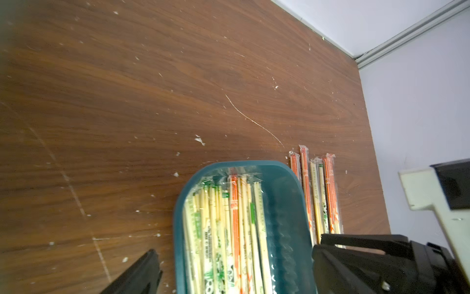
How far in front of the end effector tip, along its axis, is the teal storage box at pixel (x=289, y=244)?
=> The teal storage box at pixel (x=289, y=244): 86 millimeters.
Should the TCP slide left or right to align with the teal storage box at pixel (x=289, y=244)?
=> Right.
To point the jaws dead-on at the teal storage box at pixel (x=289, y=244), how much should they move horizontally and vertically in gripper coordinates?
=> You'd move 73 millimeters to the right and 108 millimeters down.
